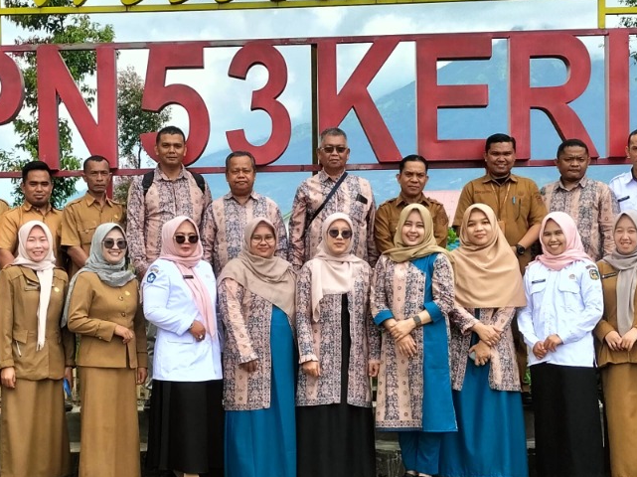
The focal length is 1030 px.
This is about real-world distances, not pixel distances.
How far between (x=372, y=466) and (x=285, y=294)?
1.07m

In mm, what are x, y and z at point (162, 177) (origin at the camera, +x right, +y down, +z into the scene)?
(-940, -364, 6134)

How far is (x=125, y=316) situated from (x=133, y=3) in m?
2.54

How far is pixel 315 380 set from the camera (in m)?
5.42

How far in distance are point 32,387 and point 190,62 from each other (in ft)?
8.52

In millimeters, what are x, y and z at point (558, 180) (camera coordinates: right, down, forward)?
(1408, -335, 6211)

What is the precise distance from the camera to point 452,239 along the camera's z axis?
7.01 metres

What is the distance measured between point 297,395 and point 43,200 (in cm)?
189

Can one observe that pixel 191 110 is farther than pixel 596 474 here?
Yes

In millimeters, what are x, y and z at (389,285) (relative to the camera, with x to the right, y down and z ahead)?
(366, 253, 5459)

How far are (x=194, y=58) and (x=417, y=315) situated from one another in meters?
2.53

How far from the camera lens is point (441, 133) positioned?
7365 mm

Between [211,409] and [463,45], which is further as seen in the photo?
[463,45]

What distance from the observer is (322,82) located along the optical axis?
6749 mm

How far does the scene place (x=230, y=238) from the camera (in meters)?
5.93

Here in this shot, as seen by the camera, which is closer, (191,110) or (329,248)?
(329,248)

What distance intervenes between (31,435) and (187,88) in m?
2.68

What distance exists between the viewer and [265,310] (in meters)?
5.47

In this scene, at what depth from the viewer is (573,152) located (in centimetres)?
609

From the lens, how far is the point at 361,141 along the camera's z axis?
667 cm

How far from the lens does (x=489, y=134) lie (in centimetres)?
641
